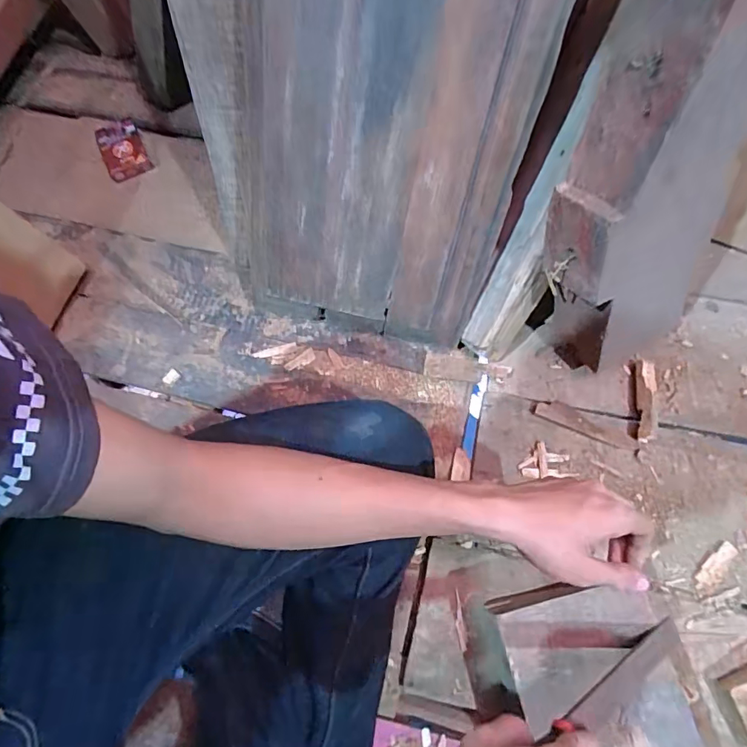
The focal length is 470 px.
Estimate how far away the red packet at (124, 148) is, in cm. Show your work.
Edges: (111, 124), (134, 177)
Physical size ≈ 8.8 cm
Size in pixels = sqrt((134 - 111)^2 + (177 - 124)^2) = 58 px
Distance from the camera = focal length * physical size / size in pixels = 470 * 8.8 / 58 = 71.3 cm
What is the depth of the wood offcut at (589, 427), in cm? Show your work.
Edges: (533, 404), (638, 446)
Physical size ≈ 13.8 cm
Size in pixels = sqrt((638 - 533)^2 + (446 - 404)^2) = 113 px
Distance from the camera = focal length * physical size / size in pixels = 470 * 13.8 / 113 = 57.4 cm
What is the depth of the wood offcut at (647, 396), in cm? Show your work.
Edges: (644, 359), (646, 443)
Physical size ≈ 10.2 cm
Size in pixels = sqrt((646 - 644)^2 + (443 - 359)^2) = 84 px
Distance from the camera = focal length * physical size / size in pixels = 470 * 10.2 / 84 = 57.1 cm
